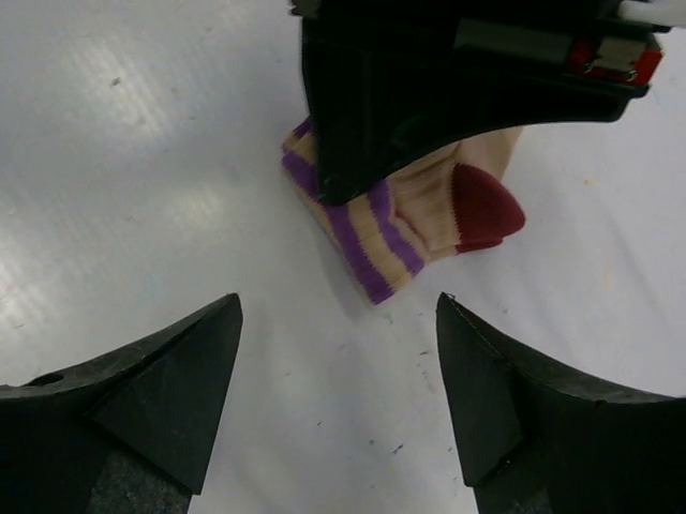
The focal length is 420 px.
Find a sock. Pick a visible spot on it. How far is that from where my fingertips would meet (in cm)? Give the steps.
Where the fingertips would meet: pixel (336, 307), depth ≈ 14.9 cm
Sock: pixel (446, 206), depth ≈ 22.9 cm
Forward = object depth - fingertip depth = 22.9 - 14.9 = 8.0 cm
Right of the fingertips ≈ 5.7 cm
Down from the fingertips ≈ -4.5 cm
Distance = √(forward² + right² + down²) = √(8.0² + 5.7² + (-4.5)²) = 10.8 cm
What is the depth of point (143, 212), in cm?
18.3
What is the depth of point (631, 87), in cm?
10.4
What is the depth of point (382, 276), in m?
0.192
